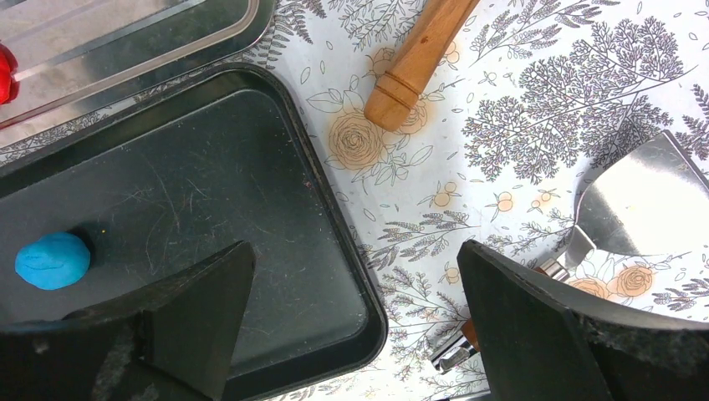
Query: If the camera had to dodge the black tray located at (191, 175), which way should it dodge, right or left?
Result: right
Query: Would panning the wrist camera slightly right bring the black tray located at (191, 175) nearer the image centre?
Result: no
